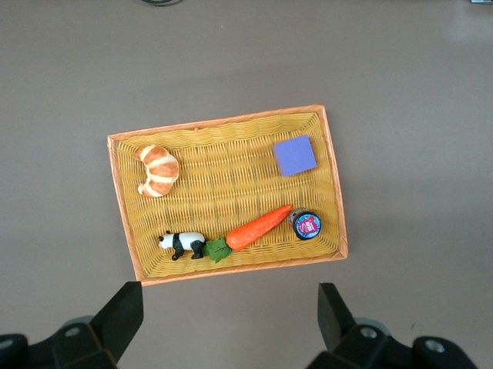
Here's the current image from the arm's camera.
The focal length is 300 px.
**Any idea how wide the basket is?**
0.278 m

**I need the length of the basket.**
0.398 m

**What depth would a depth sensor at the camera report for the croissant?**
0.548 m

